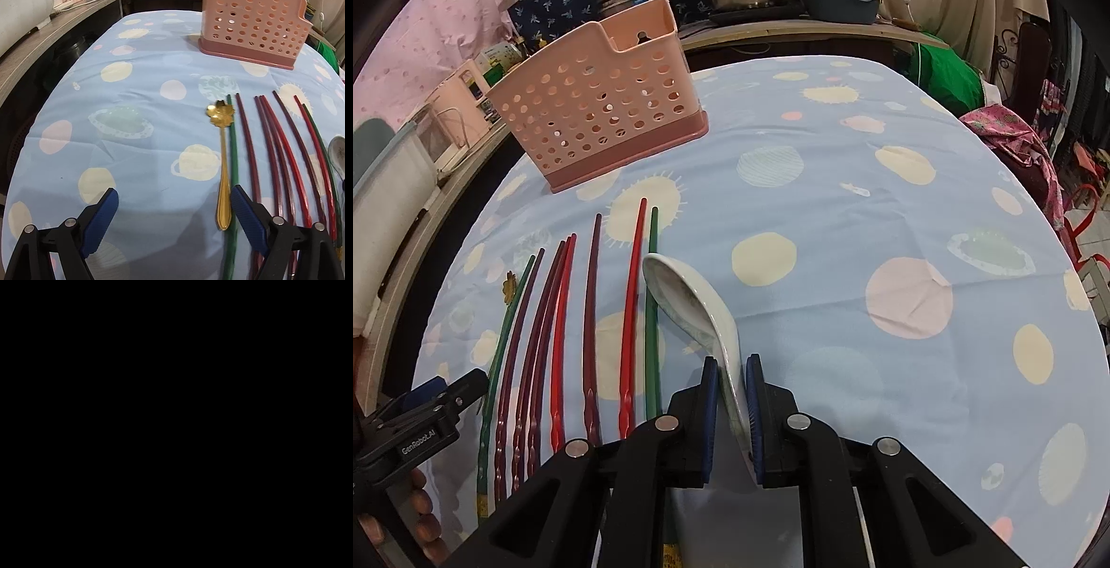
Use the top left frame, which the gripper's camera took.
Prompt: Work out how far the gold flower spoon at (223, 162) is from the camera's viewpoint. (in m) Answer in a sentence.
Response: Relative to the camera, the gold flower spoon at (223, 162) sits at a depth of 0.136 m.

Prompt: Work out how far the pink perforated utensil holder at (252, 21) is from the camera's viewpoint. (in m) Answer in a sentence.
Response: Relative to the camera, the pink perforated utensil holder at (252, 21) sits at a depth of 0.165 m.

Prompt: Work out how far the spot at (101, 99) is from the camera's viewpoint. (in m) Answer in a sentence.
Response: Relative to the camera, the spot at (101, 99) sits at a depth of 0.173 m.

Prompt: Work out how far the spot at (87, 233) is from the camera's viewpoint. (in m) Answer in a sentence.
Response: Relative to the camera, the spot at (87, 233) sits at a depth of 0.062 m.

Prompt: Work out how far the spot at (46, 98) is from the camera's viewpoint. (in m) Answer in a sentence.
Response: Relative to the camera, the spot at (46, 98) sits at a depth of 0.424 m.

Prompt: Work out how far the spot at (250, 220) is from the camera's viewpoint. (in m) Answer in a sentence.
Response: Relative to the camera, the spot at (250, 220) sits at a depth of 0.077 m.

